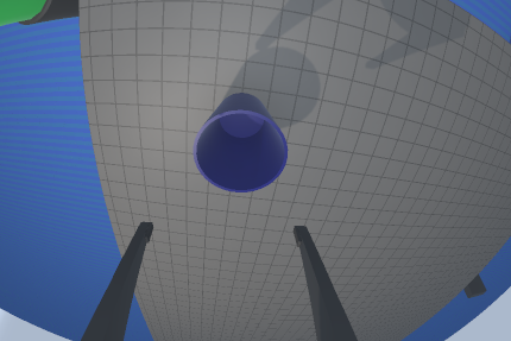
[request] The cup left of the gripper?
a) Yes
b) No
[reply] b
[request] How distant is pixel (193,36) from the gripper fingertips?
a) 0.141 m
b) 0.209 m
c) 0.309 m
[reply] b
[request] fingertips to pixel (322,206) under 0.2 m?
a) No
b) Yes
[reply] a
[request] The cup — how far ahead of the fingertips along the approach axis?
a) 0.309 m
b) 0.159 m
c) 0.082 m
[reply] b
